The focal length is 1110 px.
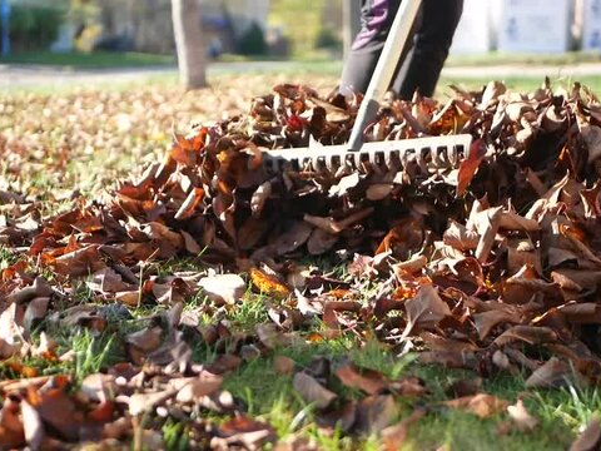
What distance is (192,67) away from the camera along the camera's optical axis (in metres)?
10.9

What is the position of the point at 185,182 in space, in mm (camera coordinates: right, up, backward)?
(-396, 149, -3836)

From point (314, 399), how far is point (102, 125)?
5.71 m

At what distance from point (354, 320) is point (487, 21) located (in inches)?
856

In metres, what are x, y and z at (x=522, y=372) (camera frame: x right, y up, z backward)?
(0.52, -0.34, -2.61)

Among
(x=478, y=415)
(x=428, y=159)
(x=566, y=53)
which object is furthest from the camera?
(x=566, y=53)

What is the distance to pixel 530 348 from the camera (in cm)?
277

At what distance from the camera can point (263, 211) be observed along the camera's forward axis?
386 cm

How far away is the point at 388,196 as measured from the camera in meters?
3.69

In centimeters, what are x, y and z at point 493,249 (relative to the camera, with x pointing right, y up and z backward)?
(54, -7, -313)

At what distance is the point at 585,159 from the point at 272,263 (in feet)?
3.40

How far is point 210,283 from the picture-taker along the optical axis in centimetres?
328

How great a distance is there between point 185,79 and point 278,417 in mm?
9044

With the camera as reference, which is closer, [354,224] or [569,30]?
[354,224]

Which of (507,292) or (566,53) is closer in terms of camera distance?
(507,292)

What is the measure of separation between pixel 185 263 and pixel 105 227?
308 mm

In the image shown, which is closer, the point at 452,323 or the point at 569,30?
the point at 452,323

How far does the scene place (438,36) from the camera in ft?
15.6

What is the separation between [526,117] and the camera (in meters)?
3.54

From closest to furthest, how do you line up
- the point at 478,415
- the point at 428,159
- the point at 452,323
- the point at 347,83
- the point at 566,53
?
the point at 478,415, the point at 452,323, the point at 428,159, the point at 347,83, the point at 566,53

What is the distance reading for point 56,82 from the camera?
14.1 metres

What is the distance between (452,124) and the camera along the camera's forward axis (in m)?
3.77

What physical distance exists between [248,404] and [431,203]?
4.99 feet
